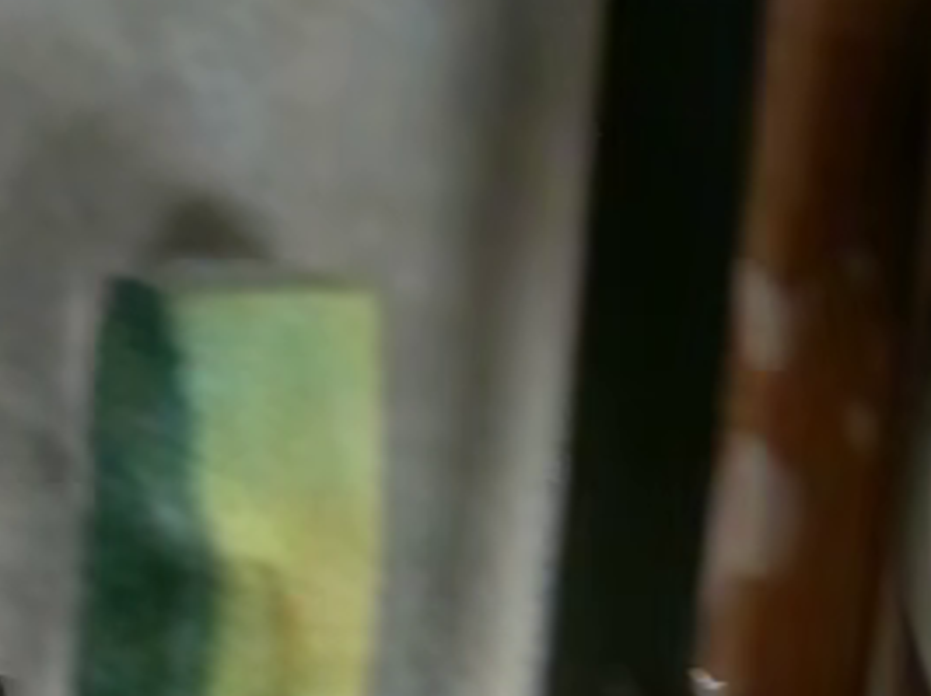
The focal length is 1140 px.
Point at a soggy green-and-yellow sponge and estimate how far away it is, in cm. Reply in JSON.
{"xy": [236, 386], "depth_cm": 13.4}
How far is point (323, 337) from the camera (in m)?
0.14
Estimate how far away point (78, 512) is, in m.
0.18
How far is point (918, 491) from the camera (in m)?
0.21
